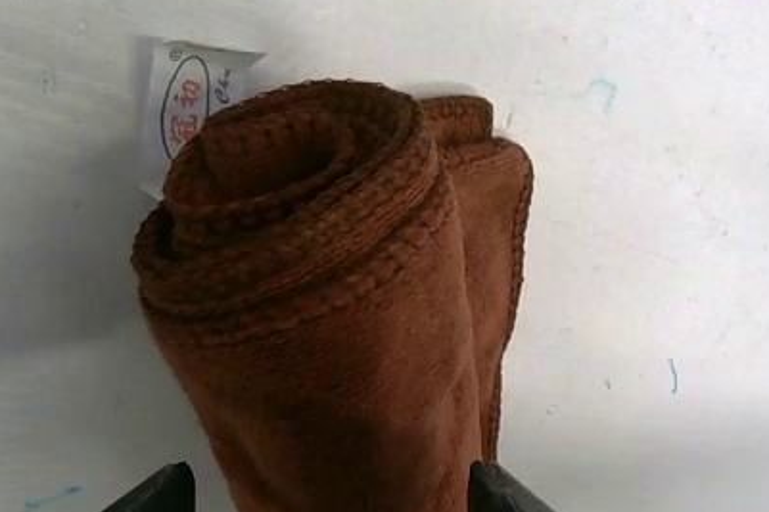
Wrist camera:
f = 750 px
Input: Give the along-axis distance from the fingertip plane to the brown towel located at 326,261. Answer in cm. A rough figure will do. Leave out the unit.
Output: 1
